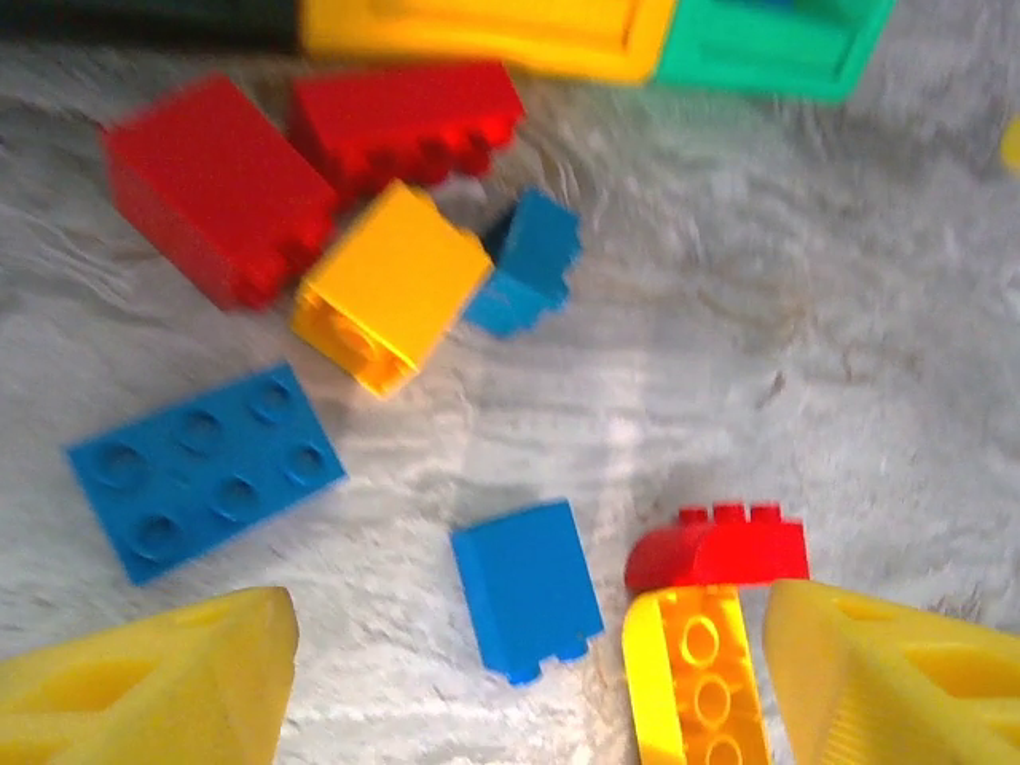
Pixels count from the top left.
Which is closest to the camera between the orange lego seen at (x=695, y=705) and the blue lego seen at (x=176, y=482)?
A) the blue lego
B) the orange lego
A
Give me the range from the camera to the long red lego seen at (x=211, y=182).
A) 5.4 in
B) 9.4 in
A
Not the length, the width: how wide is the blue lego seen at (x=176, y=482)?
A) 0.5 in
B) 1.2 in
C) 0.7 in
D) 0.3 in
B
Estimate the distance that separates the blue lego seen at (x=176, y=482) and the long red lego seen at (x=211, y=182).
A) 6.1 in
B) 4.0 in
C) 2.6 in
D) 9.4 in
C
